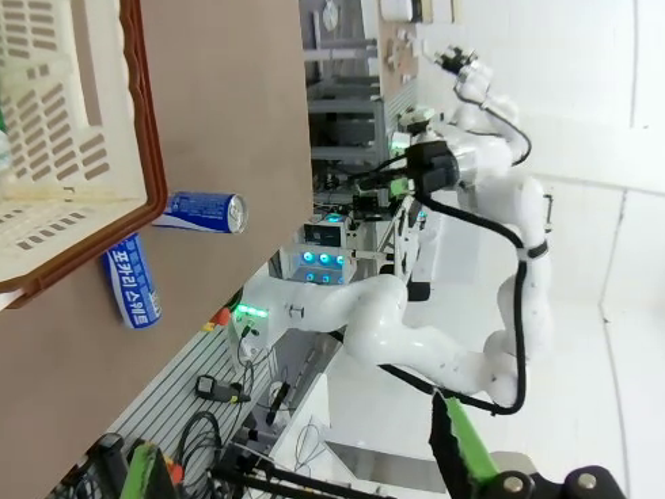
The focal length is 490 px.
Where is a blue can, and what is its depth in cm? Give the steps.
Location: (197, 212)
Edges: (200, 229), (202, 193)
Size in the image = √((202 − 200)² + (229 − 193)²) = 36 px
Real size ≈ 4.8 cm
Depth = focal length × real size ÷ size in the image = 490 × 4.8 ÷ 36 = 65.3 cm
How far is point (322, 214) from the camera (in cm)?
310.5
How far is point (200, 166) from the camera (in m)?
0.75
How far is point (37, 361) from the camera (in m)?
0.51
